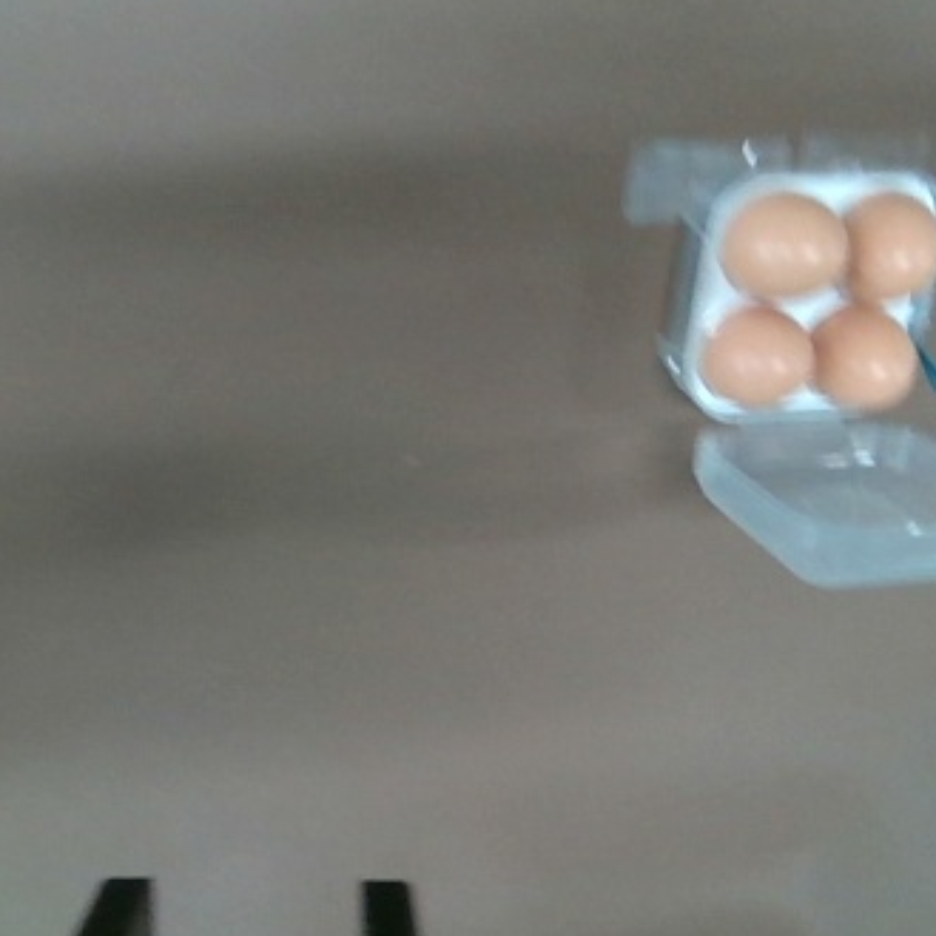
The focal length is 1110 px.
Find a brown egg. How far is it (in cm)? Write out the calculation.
Position in the image: (863, 345)
Edge pixels: (866, 305), (866, 408)
Span in the image = 408 − 305 = 103 px
True span ≈ 4.0 cm
Distance = focal length × true span ÷ span in the image = 1110 × 4.0 ÷ 103 = 43.1 cm
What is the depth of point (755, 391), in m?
0.435
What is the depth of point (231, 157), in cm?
40.3
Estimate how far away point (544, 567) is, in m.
0.509
